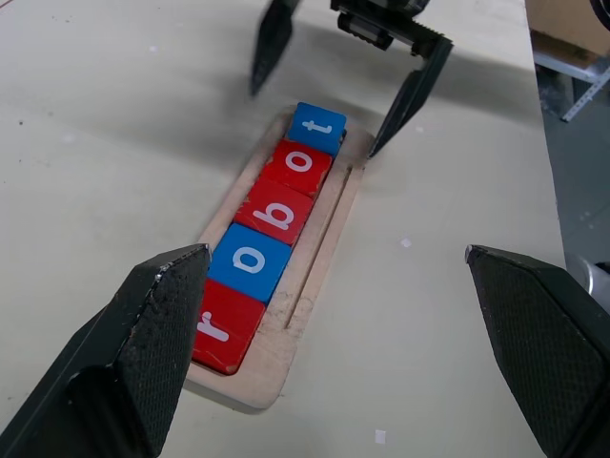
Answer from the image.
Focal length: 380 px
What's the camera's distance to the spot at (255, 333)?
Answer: 0.157 metres
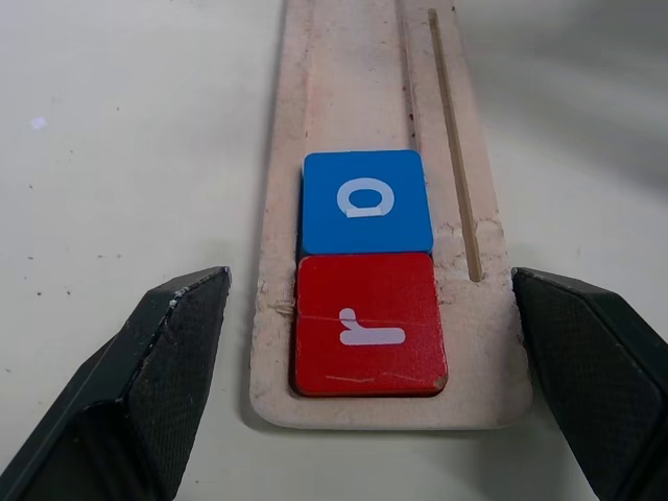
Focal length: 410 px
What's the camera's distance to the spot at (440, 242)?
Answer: 0.100 metres
